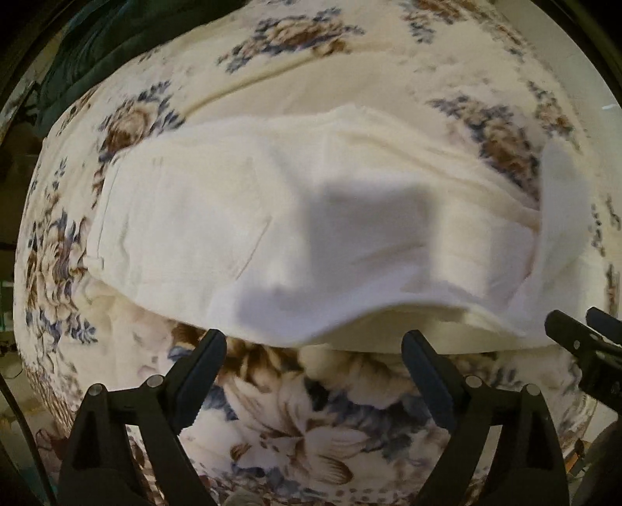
distance from camera to the point at column 265, row 459 = 18.8 centimetres.
floral blanket pixel = column 303, row 420
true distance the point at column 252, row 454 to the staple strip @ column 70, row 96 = Can't see any staple strip.
